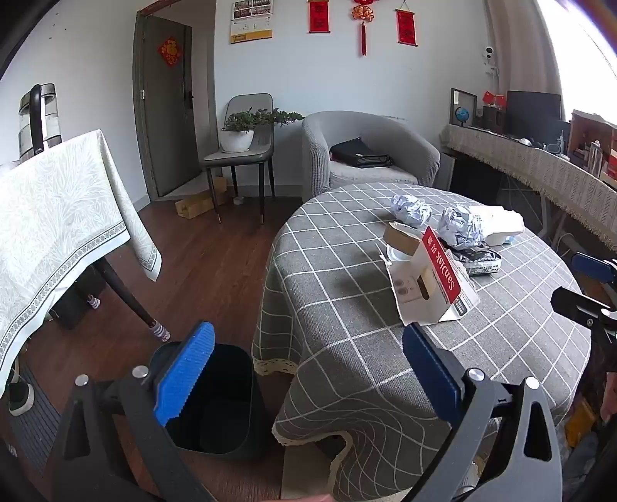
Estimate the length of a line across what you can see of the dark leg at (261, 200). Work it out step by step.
True span ≈ 37.6 cm
Edge pixels: (261, 162), (261, 224)
Span in pixels = 224 - 162 = 62 px
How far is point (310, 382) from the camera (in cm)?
16.9
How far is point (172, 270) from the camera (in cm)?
107.0
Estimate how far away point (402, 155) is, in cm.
122.1
